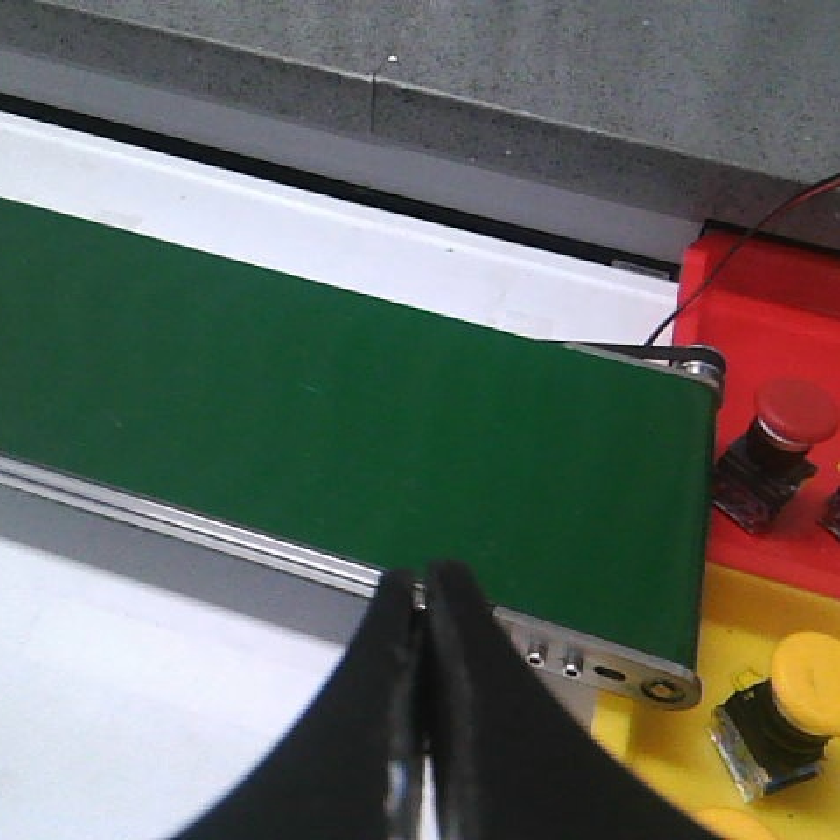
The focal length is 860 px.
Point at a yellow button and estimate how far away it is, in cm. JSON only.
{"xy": [825, 686], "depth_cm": 30.2}
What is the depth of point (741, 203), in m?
0.51
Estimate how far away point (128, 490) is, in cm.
34.5
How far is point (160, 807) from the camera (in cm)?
33.3
